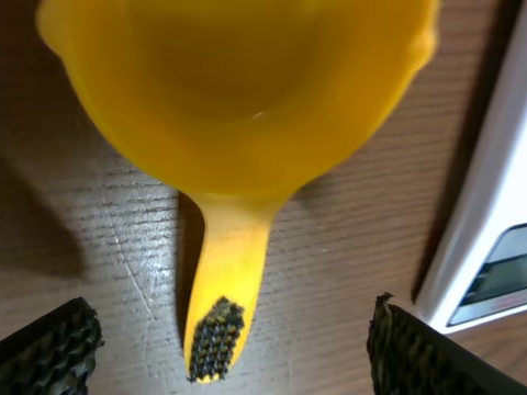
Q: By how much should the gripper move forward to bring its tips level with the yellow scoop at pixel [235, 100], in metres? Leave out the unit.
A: 0.019
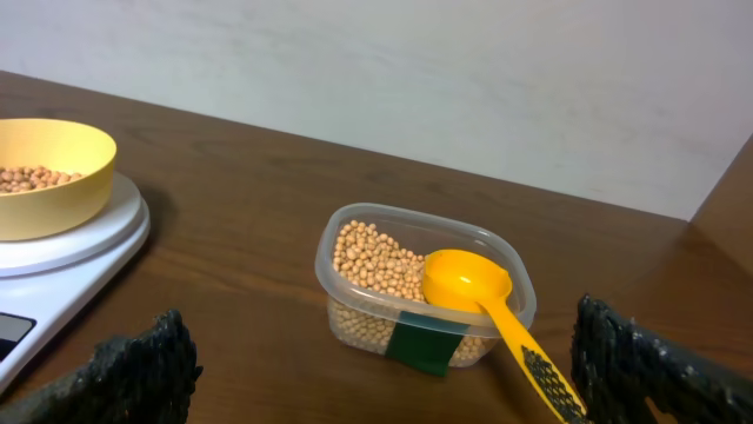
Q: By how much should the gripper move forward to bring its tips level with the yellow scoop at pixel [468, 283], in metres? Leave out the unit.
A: 0.167
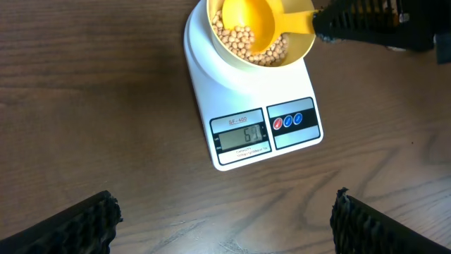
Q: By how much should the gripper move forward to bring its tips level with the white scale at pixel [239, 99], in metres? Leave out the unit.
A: 0.189
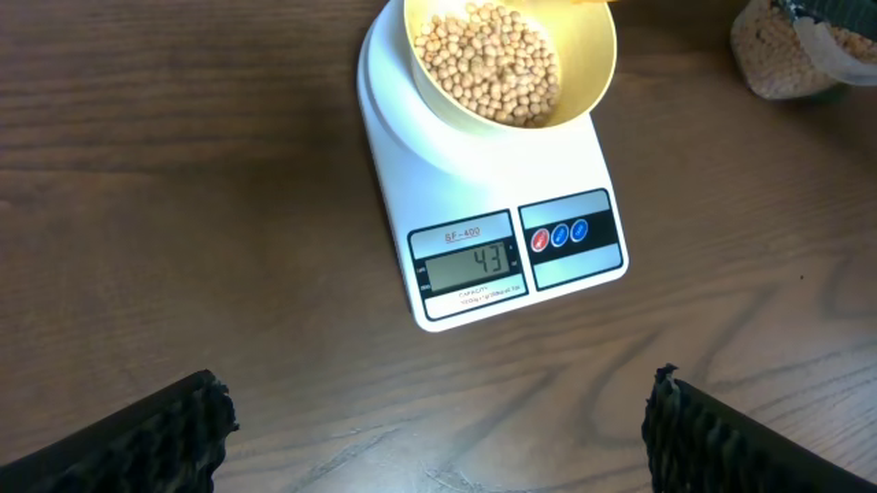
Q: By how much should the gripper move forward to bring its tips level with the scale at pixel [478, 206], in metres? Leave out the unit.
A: 0.187
